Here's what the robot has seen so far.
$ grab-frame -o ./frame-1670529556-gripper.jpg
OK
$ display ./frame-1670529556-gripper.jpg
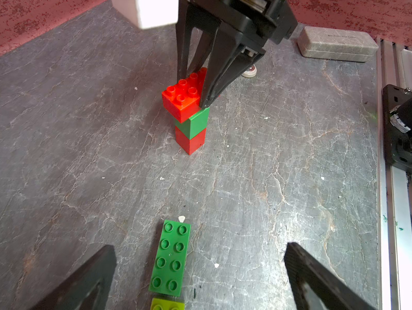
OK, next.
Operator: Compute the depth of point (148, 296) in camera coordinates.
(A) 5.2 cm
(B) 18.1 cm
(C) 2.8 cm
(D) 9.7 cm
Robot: (B)
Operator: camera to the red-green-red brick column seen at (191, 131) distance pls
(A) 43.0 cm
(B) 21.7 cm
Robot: (B)
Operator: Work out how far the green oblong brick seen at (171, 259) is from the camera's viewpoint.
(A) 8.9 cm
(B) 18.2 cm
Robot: (B)
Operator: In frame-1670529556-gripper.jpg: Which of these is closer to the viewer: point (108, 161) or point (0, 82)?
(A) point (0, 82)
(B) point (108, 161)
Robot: (B)
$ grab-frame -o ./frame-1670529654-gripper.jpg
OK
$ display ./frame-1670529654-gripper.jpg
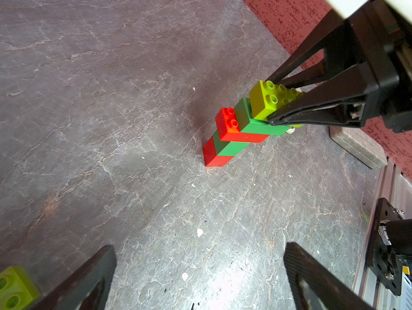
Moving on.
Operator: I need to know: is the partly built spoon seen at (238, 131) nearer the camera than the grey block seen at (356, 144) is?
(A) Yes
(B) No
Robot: (A)
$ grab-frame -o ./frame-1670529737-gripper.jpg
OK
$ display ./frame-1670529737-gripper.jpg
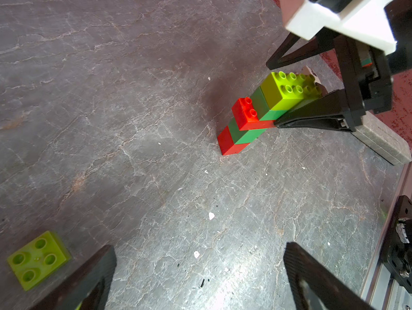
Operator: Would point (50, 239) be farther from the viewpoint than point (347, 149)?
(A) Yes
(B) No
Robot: (B)
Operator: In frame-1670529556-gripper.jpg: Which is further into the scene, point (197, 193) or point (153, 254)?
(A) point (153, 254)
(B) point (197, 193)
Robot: (B)
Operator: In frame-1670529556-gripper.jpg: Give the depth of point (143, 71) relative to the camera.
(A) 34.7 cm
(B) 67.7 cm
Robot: (A)
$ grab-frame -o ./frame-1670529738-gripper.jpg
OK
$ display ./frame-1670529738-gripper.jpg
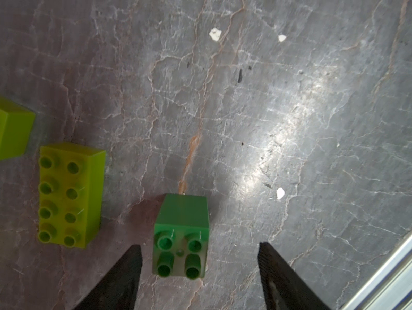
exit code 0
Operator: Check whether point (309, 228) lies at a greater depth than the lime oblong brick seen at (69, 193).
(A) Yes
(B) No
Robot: (A)
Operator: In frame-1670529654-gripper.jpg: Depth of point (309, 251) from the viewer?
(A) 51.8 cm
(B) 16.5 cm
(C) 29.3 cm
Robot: (C)
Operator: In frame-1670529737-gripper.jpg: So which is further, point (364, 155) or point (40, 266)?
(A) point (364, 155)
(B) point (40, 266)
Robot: (A)
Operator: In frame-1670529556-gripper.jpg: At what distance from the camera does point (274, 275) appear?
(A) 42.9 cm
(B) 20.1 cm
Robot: (B)
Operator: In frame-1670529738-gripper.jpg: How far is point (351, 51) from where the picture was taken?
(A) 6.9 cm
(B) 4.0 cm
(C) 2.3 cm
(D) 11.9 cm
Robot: (D)
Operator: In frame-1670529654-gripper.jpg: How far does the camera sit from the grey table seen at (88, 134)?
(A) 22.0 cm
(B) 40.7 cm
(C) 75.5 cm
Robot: (A)
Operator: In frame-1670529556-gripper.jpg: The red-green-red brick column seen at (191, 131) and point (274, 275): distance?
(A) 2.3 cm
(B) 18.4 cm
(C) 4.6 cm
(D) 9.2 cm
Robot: (B)
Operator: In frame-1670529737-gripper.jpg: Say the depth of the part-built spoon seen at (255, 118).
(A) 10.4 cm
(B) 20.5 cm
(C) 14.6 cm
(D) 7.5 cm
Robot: (B)
